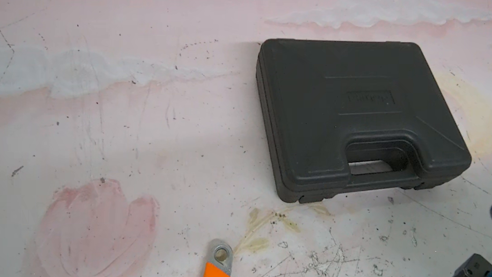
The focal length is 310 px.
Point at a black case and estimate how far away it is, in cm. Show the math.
Pixel: (353, 103)
Edges: (354, 41), (372, 189)
Size in pixels = sqrt((372 - 354)**2 + (189 - 41)**2) = 149 px
Physical size ~ 18.4 cm
Distance from the camera = focal length * physical size / size in pixels = 310 * 18.4 / 149 = 38.3 cm
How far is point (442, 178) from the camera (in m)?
0.365
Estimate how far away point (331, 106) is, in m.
0.348
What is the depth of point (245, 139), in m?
0.383
